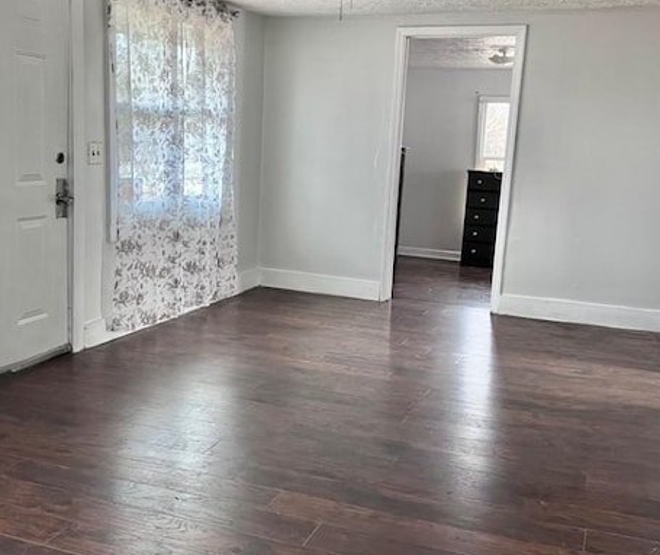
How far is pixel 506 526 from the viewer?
7.75ft

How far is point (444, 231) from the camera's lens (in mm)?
8172

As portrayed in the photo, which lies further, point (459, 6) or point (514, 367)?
point (459, 6)

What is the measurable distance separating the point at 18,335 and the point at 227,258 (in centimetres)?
200

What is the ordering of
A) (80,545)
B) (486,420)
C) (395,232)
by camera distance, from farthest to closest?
(395,232) → (486,420) → (80,545)

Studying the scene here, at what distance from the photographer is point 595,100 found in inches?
194

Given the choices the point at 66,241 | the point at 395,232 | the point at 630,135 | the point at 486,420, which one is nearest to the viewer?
the point at 486,420

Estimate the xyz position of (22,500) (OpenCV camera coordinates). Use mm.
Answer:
(-1051, 764, 2432)

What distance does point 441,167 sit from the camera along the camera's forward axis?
26.7 feet

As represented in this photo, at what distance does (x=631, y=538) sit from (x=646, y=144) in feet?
11.0

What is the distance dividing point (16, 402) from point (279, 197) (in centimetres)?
314

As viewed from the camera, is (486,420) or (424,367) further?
(424,367)

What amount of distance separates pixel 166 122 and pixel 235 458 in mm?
2565

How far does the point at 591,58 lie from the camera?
4.89 m

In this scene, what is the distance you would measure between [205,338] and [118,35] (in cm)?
189

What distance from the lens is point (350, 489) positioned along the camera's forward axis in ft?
8.51

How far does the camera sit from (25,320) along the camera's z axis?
12.4 ft

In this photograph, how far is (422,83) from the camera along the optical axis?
8.06 metres

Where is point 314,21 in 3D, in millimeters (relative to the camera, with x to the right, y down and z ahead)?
(-128, -2077, 5634)

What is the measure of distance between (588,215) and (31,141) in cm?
373

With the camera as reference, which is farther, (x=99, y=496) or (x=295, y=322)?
(x=295, y=322)

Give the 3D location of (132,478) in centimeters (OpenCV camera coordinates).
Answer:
(-73, 74, 261)

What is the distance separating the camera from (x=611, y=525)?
239 cm
